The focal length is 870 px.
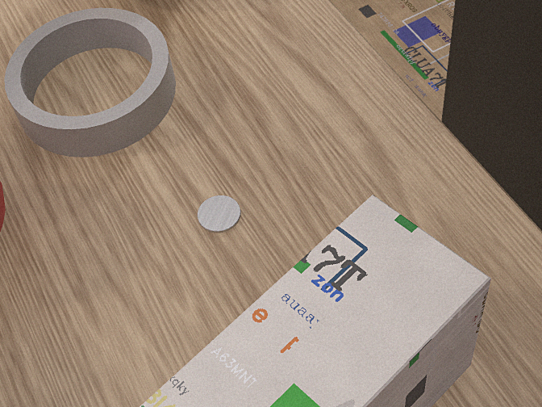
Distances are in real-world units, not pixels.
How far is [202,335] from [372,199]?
0.371 feet

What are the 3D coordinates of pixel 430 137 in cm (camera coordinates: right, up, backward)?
(8.5, 3.5, -46.9)

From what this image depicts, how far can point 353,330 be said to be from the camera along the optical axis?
1.055 feet

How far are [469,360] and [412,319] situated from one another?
75 mm

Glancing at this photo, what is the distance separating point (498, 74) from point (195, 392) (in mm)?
741

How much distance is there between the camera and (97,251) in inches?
17.50

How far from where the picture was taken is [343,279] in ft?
1.097

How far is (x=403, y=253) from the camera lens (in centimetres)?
33.9

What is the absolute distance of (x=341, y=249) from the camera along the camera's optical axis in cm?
34.2

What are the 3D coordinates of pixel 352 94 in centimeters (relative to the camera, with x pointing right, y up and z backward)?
(4.6, 6.1, -49.1)

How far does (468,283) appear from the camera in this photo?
32.9cm

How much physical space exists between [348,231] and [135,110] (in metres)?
0.171

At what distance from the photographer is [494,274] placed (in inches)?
16.46

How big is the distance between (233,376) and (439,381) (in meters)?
0.098

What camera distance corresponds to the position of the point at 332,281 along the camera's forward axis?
1.096 ft

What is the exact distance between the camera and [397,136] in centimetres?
47.2

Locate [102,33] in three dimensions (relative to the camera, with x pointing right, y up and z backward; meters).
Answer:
(-0.101, 0.102, -0.521)
